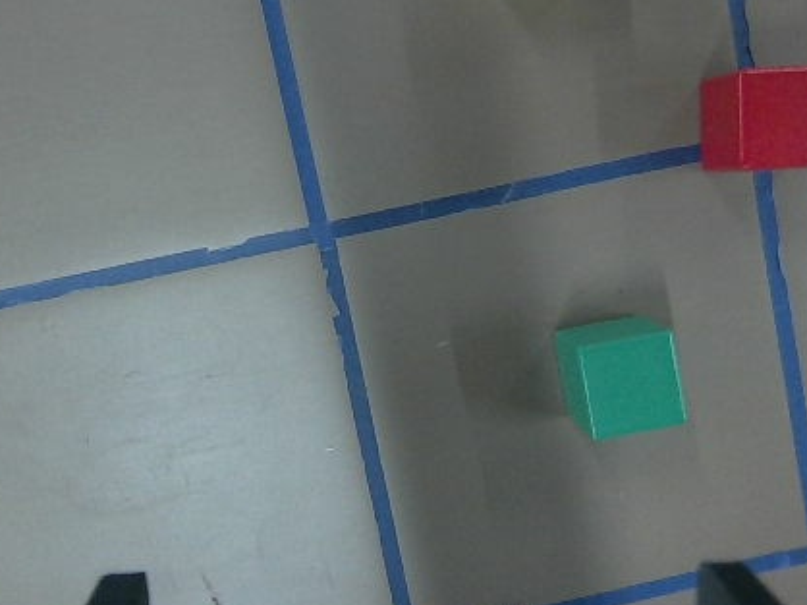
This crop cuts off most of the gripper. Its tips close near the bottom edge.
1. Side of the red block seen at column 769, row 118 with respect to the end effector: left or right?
right
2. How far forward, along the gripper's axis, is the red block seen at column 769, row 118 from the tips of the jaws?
29.0 cm
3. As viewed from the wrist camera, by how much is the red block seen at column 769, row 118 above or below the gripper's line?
10.0 cm up
